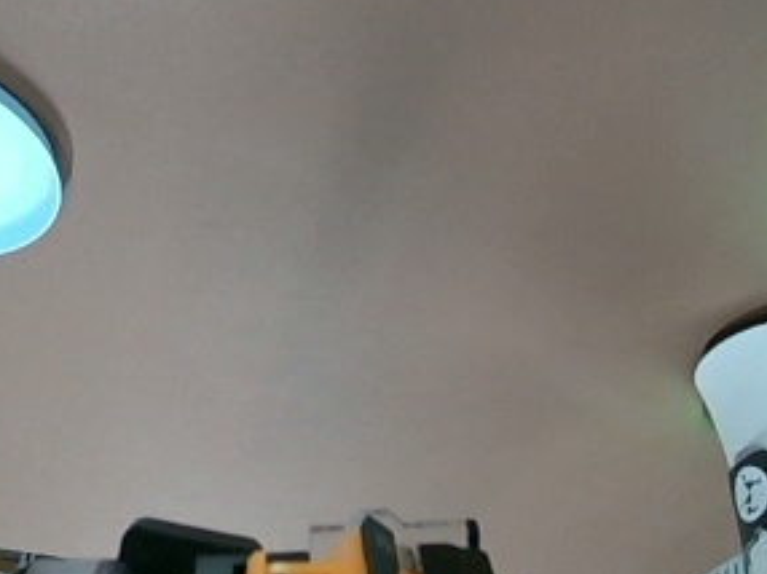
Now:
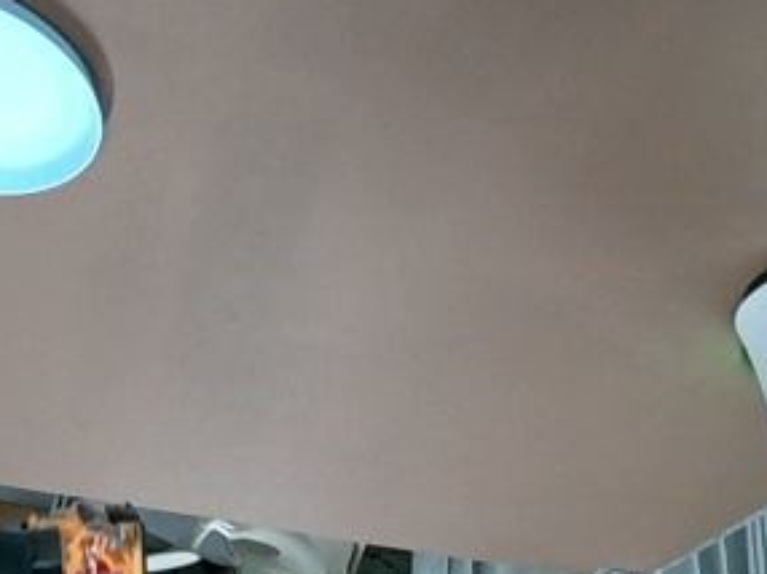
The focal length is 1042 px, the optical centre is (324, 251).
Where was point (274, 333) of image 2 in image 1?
[238, 392]
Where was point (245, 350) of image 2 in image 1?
[209, 408]
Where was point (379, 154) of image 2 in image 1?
[338, 216]
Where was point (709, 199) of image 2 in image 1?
[665, 260]
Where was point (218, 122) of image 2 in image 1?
[178, 185]
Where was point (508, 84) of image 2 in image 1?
[464, 149]
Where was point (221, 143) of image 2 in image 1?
[181, 206]
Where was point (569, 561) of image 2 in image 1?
out of view
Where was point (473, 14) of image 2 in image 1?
[428, 82]
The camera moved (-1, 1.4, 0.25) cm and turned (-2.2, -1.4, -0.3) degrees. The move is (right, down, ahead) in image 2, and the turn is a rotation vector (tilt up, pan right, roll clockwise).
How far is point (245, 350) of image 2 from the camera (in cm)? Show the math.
Same point in image 1: (209, 408)
Lens distortion: small
With the camera's turn undone = (209, 408) rotated by (2.2, 1.4, 0.3) degrees = (235, 366)
Disparity in y = 366 - 350 = 16 px
Pixels from centre = 366 - 251 = 115 px
Depth = (focal length * move down - pixels from centre * move ahead) / disparity = (1042 * 1.4 - 115 * 0.25) / 16 = (1458.8 - 28.75) / 16 = 1430.05 / 16 = 89.4 cm
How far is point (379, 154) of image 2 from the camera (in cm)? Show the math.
Same point in image 1: (338, 216)
Lens distortion: small
With the camera's turn undone = (338, 216) rotated by (2.2, 1.4, 0.3) degrees = (364, 176)
Disparity in y = 176 - 154 = 22 px
Pixels from centre = 176 - 251 = -75 px
Depth = (focal length * move down - pixels from centre * move ahead) / disparity = (1042 * 1.4 - (-75) * 0.25) / 22 = (1458.8 - (-18.75)) / 22 = 1477.55 / 22 = 67.2 cm
